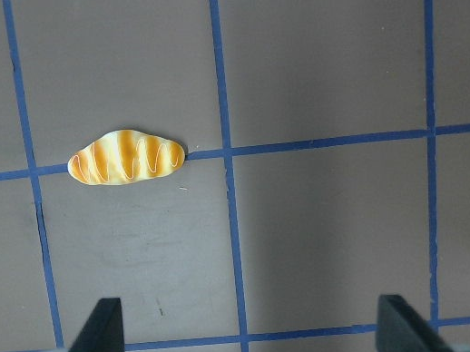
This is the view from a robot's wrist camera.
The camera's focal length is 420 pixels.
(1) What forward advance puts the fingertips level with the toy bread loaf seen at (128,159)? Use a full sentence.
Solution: Only counting the approach direction, the toy bread loaf seen at (128,159) is forward of the fingertip plane by 33 centimeters.
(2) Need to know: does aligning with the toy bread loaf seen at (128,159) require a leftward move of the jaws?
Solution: yes
